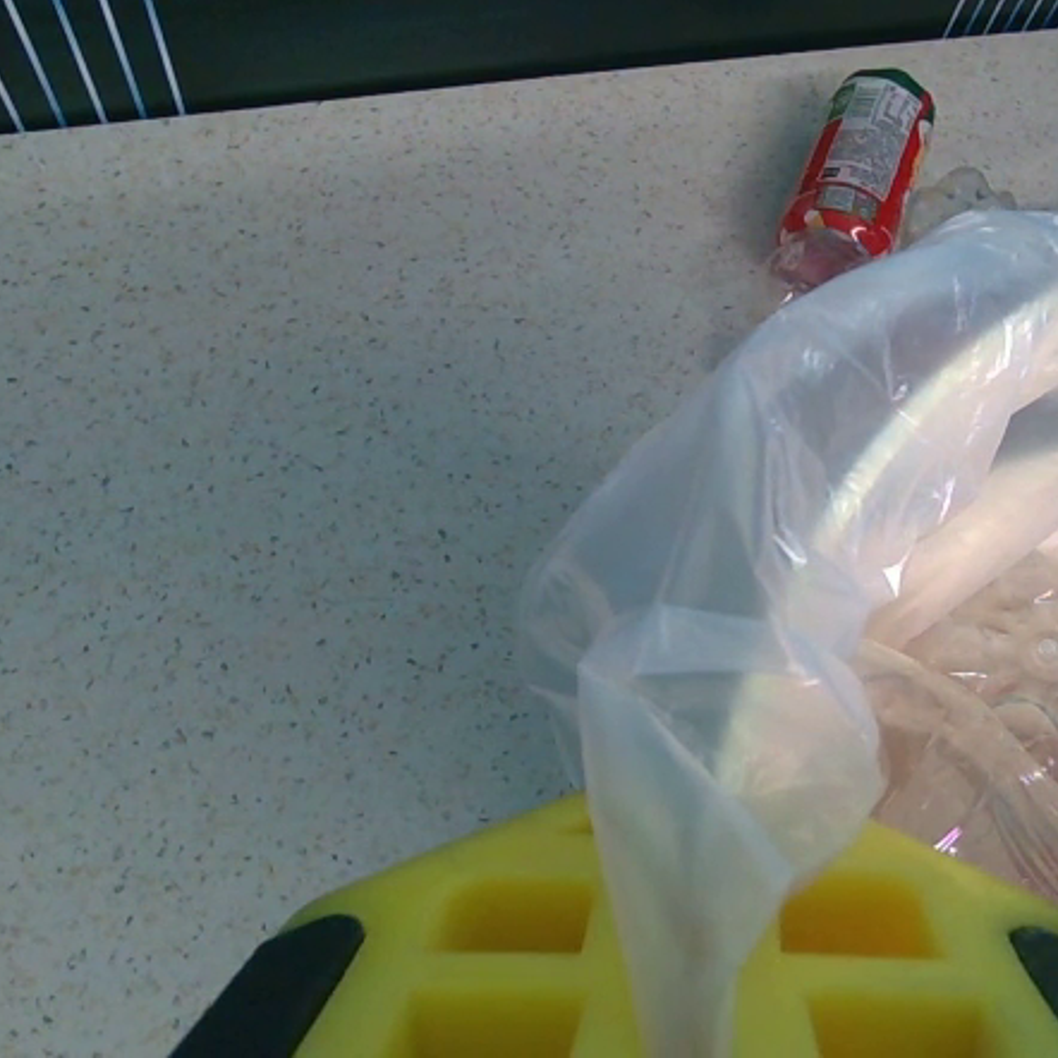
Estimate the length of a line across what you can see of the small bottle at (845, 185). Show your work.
Real size ≈ 5.5 cm
Edges: (805, 168), (902, 209)
Size in the image = √((902 − 805)² + (209 − 168)²) = 105 px
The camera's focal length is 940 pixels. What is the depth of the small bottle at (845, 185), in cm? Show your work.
Distance from the camera = focal length × real size ÷ size in the image = 940 × 5.5 ÷ 105 = 49.2 cm
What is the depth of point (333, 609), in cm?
37.7
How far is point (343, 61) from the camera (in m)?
0.494
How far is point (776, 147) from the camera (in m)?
0.560
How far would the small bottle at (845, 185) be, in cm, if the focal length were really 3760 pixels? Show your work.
Distance from the camera = focal length × real size ÷ size in the image = 3760 × 5.5 ÷ 105 = 197.0 cm
